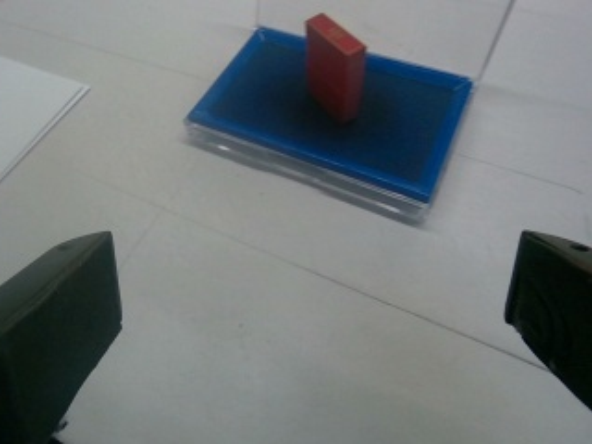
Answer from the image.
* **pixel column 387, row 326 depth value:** 0.173 meters
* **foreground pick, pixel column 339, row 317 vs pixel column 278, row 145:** Pixel column 339, row 317
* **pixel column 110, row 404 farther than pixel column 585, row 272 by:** 0.087 meters
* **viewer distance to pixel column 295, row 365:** 0.166 meters
